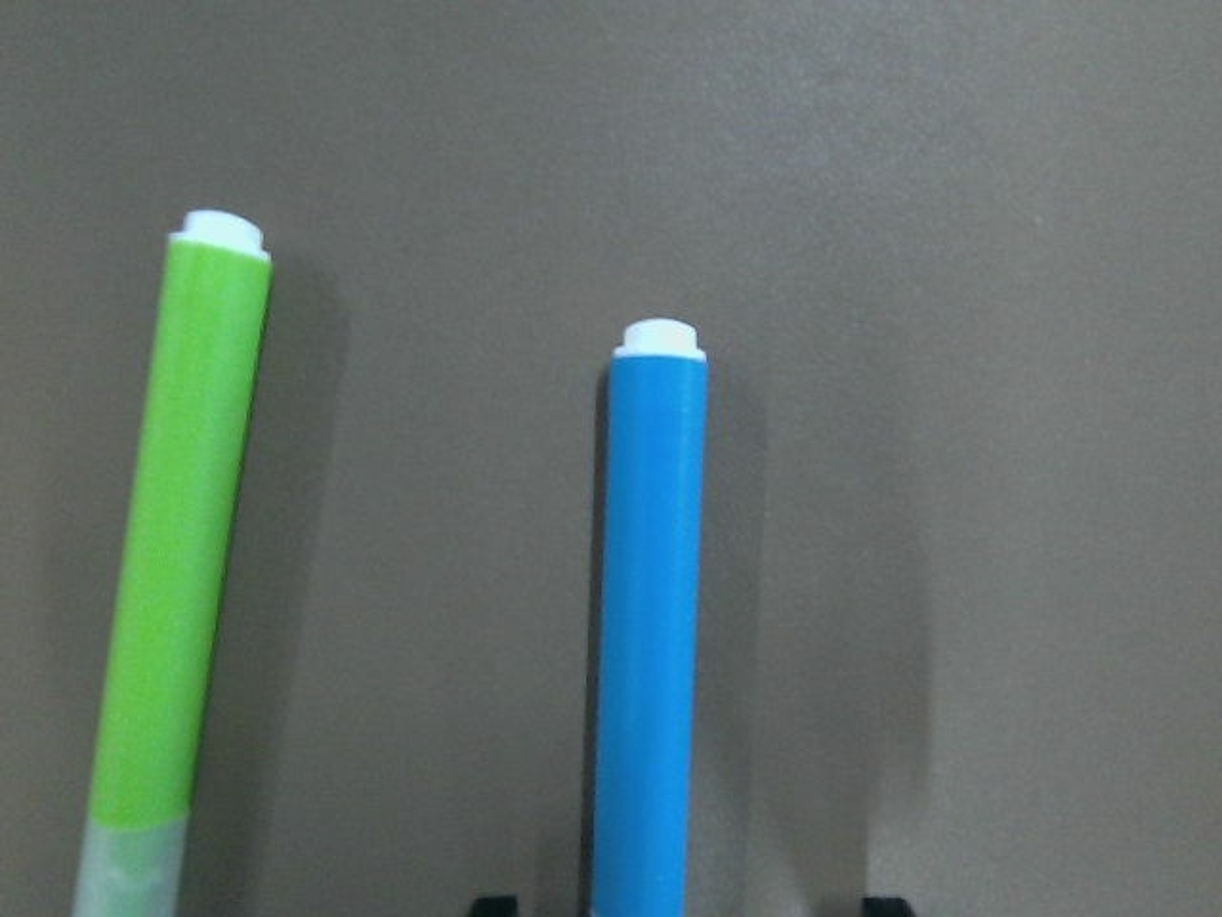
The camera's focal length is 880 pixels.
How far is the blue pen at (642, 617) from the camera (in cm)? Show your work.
True span ≈ 1.5 cm
Edges: (602, 616), (696, 620)
Span in the image = √((696 − 602)² + (620 − 616)²) = 94 px
Depth = focal length × true span / span in the image = 880 × 1.5 / 94 = 14.0 cm
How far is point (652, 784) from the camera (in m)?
0.139
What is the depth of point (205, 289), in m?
0.134
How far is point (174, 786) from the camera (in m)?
0.140
